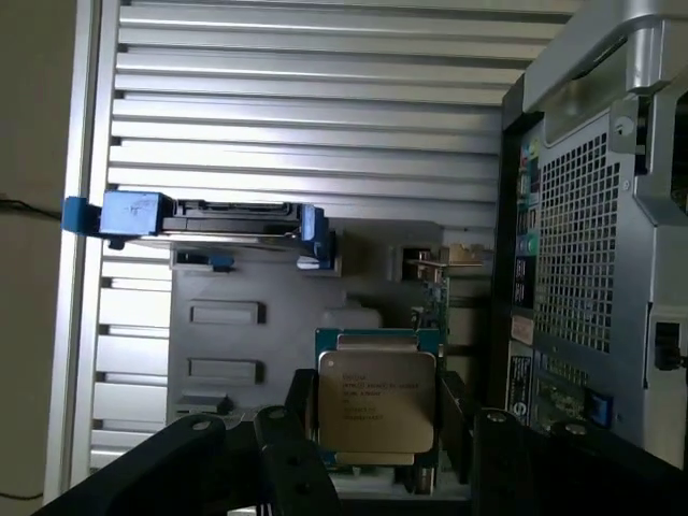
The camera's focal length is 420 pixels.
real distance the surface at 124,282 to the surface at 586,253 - 33.8 cm
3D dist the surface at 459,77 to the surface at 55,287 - 127.6 cm
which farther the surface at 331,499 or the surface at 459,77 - the surface at 459,77
